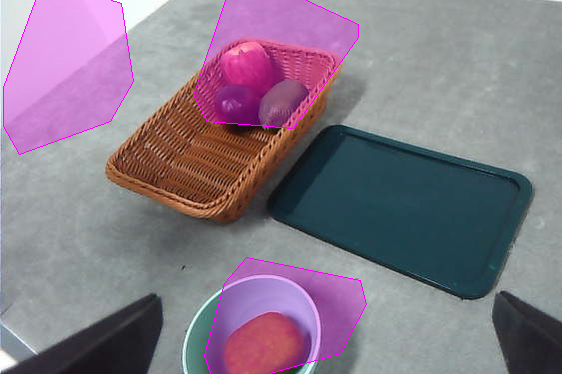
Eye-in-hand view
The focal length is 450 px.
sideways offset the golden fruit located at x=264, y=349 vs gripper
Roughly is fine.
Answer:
6 cm left
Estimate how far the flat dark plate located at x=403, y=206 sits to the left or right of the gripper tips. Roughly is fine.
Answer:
8 cm right
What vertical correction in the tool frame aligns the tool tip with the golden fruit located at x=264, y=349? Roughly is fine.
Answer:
19 cm down
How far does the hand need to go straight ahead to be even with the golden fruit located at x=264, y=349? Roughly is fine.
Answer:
21 cm
